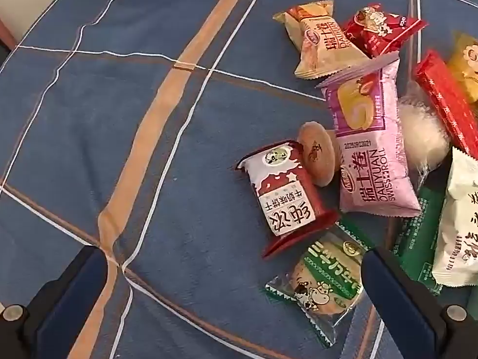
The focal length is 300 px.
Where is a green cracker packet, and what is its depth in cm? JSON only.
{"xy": [414, 247], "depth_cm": 16.9}
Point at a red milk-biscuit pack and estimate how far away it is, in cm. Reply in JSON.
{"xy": [295, 211], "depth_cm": 19.9}
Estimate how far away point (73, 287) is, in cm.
7.6
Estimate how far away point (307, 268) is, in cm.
18.6
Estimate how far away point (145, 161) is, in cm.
26.5
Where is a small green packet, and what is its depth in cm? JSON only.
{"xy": [325, 282], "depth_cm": 17.8}
